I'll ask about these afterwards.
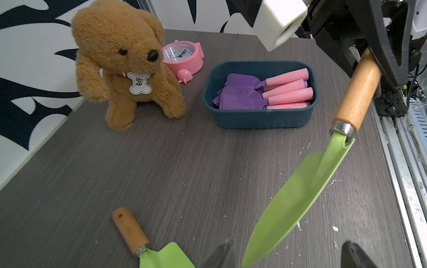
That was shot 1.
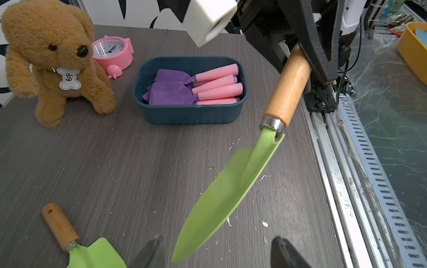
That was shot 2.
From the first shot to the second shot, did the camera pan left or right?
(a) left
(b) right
(b)
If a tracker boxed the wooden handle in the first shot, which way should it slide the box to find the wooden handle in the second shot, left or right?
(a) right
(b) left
(b)
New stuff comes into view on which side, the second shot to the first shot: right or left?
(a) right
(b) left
(b)
